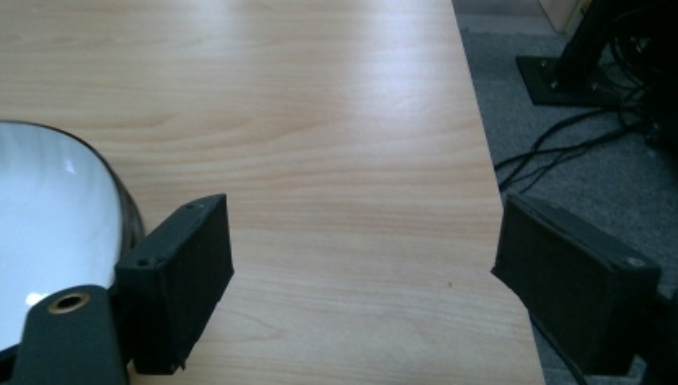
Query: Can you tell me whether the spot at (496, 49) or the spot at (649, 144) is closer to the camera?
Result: The spot at (649, 144).
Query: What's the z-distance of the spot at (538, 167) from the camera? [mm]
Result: 1031 millimetres.
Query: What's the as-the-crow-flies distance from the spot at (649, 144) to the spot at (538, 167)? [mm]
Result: 362 millimetres.
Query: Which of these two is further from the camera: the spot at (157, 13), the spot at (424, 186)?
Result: The spot at (157, 13).
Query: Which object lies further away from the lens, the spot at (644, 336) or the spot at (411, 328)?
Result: The spot at (411, 328).
